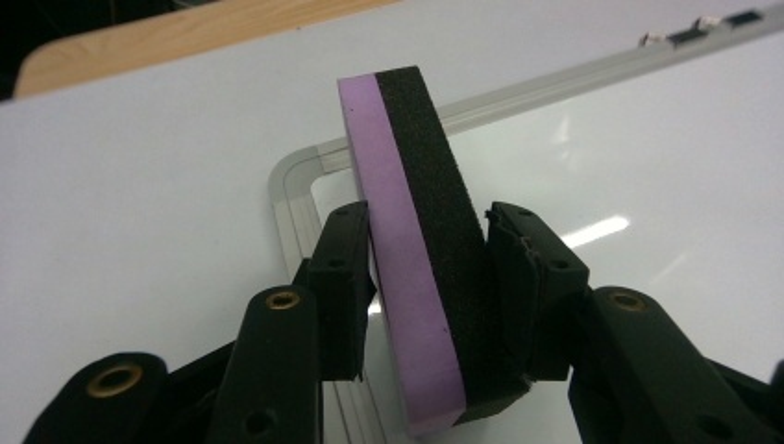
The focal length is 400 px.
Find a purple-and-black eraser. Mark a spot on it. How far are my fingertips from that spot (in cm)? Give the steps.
Where the fingertips would meet: at (426, 249), depth ~ 11.4 cm
Purple-and-black eraser: at (420, 250), depth ~ 8.7 cm
Ahead = object depth - fingertip depth = 8.7 - 11.4 = -2.7 cm
Right of the fingertips ~ -0.3 cm
Down from the fingertips ~ -0.1 cm
Straight-line distance = sqrt(ahead**2 + right**2 + down**2) = sqrt((-2.7)**2 + (-0.3)**2 + (-0.1)**2) = 2.7 cm
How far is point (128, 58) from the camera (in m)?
0.29
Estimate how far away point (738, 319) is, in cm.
13.2
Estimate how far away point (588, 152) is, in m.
0.17
